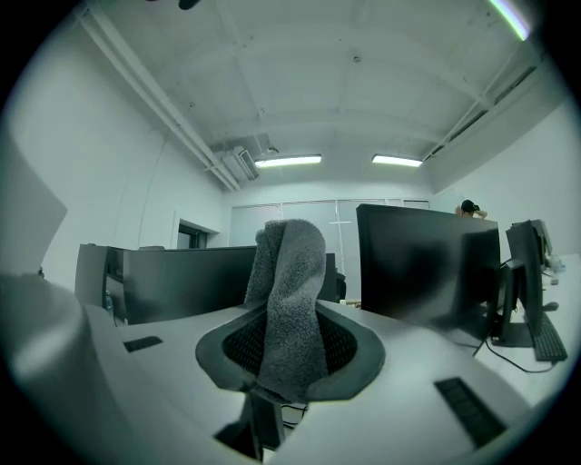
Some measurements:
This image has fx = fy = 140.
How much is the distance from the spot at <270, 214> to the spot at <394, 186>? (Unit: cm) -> ~307.3 cm.
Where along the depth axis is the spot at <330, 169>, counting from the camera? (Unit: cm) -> ~301.5 cm.
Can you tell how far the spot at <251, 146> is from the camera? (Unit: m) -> ~2.748 m.
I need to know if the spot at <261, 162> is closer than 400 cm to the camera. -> Yep.
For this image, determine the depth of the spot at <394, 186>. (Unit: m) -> ~2.806 m.
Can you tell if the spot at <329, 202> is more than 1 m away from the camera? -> Yep.
